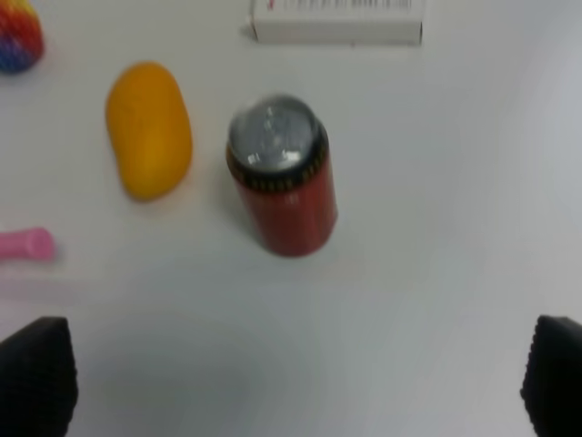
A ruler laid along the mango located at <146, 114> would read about 4.1 in.
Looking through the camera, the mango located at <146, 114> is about 16.6 in away.
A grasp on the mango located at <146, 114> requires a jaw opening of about 2.5 in.
